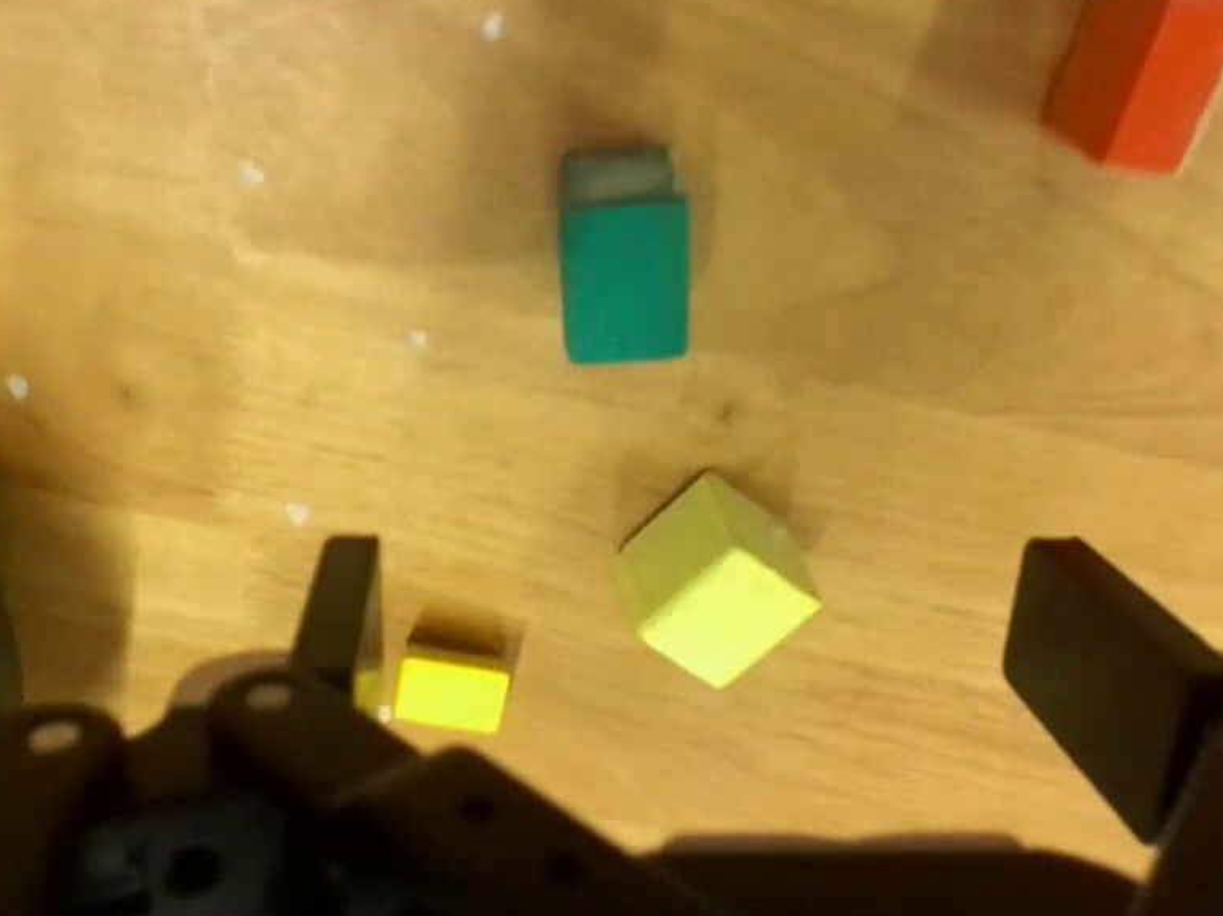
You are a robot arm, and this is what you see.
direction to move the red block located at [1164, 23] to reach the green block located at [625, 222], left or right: left
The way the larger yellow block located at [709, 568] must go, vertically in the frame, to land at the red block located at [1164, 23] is up.
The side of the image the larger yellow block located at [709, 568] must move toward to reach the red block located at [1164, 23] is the right.
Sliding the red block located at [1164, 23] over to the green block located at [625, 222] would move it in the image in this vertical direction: down.
